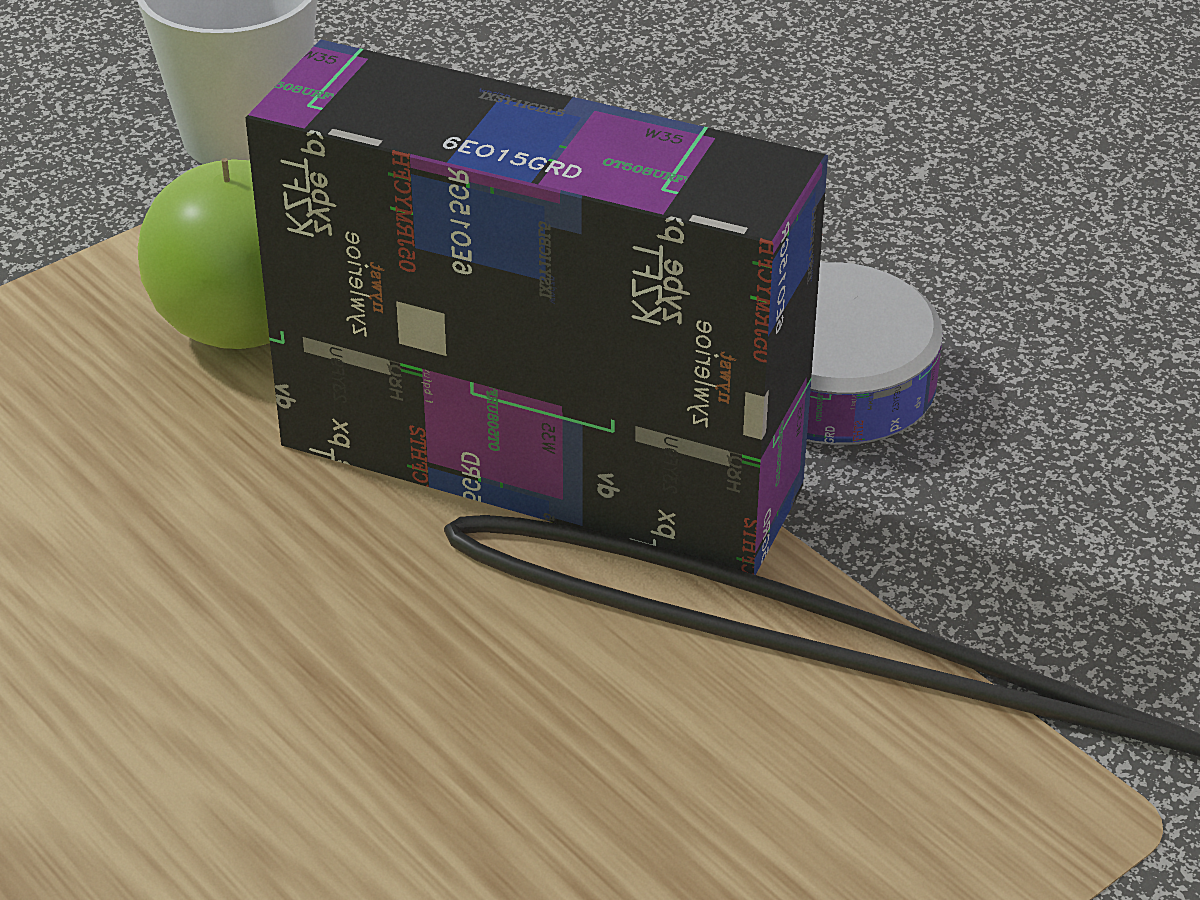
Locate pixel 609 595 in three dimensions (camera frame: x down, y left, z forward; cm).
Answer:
(5.4, -0.4, 90.5)

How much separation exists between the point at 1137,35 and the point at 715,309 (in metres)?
0.468

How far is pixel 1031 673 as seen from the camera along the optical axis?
87.4 cm

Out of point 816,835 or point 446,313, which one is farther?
point 446,313

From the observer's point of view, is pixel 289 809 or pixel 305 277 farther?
pixel 305 277

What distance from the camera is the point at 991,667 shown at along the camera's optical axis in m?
0.878

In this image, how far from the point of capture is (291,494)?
95.7 centimetres

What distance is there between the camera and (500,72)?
3.917 ft

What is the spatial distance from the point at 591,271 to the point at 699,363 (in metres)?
0.050

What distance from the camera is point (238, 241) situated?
0.976m

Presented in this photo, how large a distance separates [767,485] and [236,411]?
0.232 meters

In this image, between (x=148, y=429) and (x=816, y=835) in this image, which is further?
(x=148, y=429)

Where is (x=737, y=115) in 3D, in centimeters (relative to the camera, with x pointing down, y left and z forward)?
(-16.0, -6.6, 116.5)

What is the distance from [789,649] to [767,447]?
0.074 meters

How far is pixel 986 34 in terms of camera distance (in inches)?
48.11

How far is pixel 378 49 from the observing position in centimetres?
121.0

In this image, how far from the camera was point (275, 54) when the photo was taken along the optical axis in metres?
1.086

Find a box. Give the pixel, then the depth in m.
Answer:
[539, 299], 0.875 m
